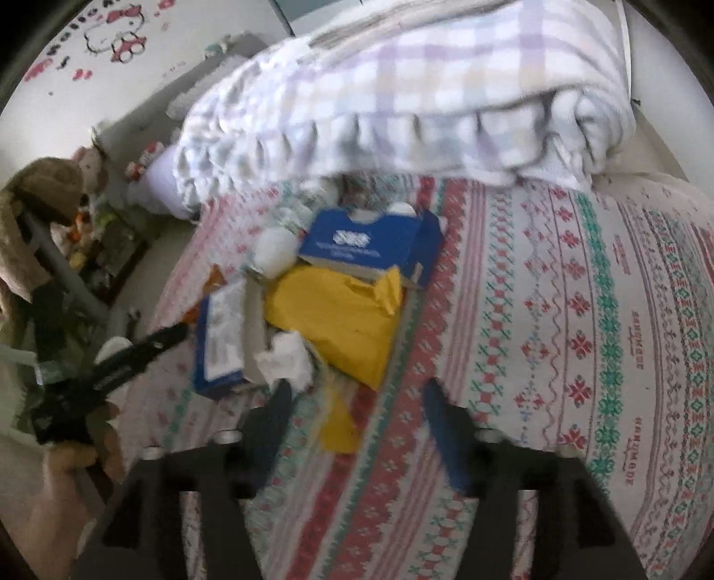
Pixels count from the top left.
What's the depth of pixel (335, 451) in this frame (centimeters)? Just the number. 13.4
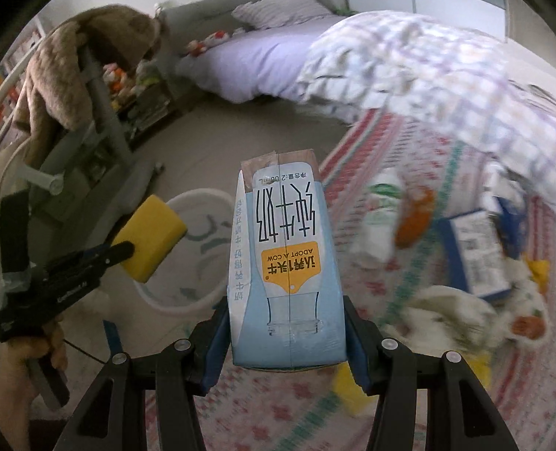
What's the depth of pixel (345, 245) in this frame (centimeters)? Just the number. 21.5
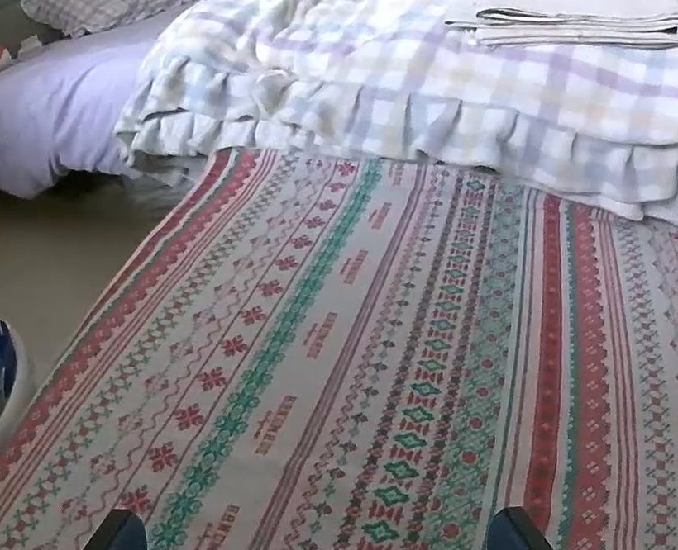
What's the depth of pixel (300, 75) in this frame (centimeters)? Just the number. 48.6
